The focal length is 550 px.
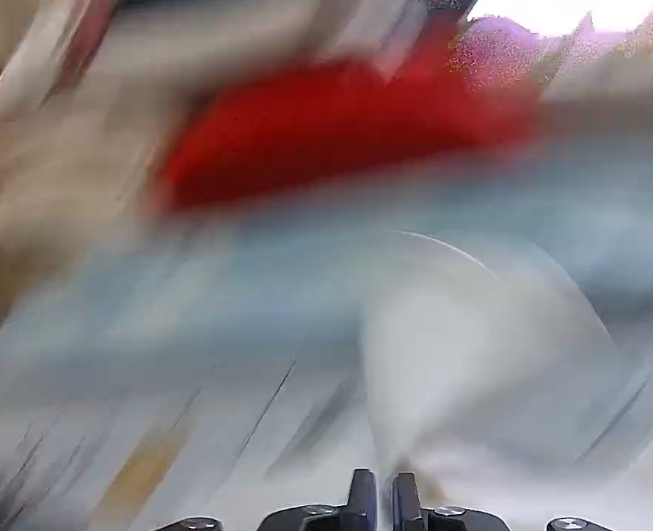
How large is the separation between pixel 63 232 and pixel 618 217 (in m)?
0.880

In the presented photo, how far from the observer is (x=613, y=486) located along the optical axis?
292 mm

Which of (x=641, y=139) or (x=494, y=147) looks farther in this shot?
(x=641, y=139)

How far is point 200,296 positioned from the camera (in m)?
0.745

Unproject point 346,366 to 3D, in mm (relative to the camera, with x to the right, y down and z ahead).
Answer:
(19, 98, 534)

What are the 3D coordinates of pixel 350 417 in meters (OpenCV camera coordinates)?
(0.019, 0.128, 0.455)

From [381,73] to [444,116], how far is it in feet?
0.498

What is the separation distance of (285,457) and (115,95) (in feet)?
2.496

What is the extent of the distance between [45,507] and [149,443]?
0.128 m

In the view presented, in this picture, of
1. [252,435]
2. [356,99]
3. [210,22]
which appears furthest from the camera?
[210,22]

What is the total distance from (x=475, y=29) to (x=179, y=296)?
24.76 inches

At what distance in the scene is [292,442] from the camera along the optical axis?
0.442 metres

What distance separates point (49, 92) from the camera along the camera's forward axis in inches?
37.43

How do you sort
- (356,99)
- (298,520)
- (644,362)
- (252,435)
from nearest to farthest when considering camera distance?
(298,520) → (644,362) → (252,435) → (356,99)

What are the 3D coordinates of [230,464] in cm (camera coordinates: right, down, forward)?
(-8.4, 16.5, 43.9)

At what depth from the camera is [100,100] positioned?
92.2 centimetres

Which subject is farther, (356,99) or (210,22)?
(210,22)

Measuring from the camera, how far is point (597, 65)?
3.632 ft

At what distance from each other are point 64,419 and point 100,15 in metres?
0.796

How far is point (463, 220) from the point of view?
2.198ft

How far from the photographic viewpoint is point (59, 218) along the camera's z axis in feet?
3.028

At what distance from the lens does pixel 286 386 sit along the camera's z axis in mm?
530

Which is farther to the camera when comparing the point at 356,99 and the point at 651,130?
the point at 651,130
